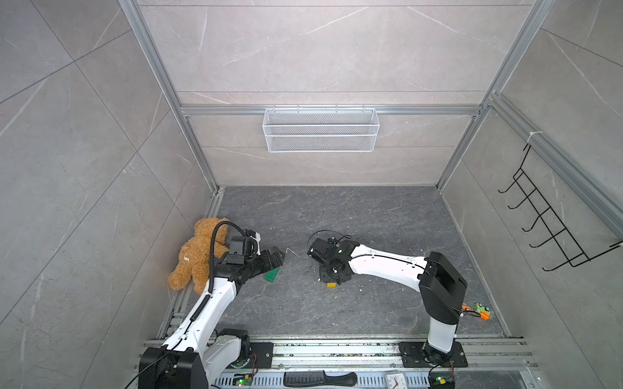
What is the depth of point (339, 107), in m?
0.915
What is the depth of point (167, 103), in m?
0.890
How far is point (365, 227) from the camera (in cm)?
107.3
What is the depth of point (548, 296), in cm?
70.2
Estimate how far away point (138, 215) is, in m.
0.752
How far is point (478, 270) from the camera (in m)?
0.997
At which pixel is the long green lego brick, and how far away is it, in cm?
(270, 275), 90.6 cm
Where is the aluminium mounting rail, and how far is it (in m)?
(497, 354), 0.766 m
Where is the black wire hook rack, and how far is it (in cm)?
(573, 256), 59.4 cm
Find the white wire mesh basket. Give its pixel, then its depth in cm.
(283, 134), 95.6 cm
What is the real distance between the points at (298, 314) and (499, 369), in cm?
65.2
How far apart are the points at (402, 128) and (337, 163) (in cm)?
32.6
